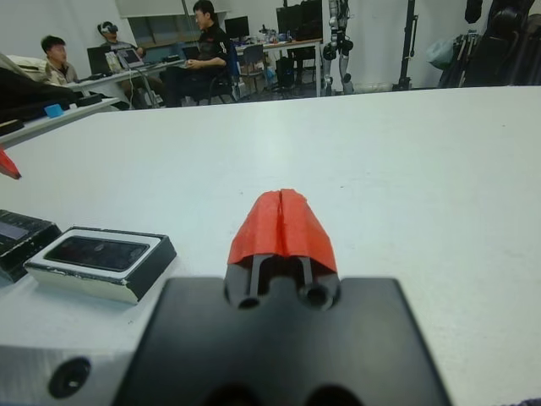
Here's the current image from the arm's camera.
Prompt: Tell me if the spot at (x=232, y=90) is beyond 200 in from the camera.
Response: No.

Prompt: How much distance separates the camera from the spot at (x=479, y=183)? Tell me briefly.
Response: Close to 9.2 in.

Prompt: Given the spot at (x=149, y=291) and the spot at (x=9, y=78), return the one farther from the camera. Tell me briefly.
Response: It's the spot at (x=9, y=78).

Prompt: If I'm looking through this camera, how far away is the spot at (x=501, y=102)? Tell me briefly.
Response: That's 16.0 in.

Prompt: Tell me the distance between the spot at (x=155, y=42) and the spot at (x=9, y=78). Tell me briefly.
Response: My estimate is 105.9 in.

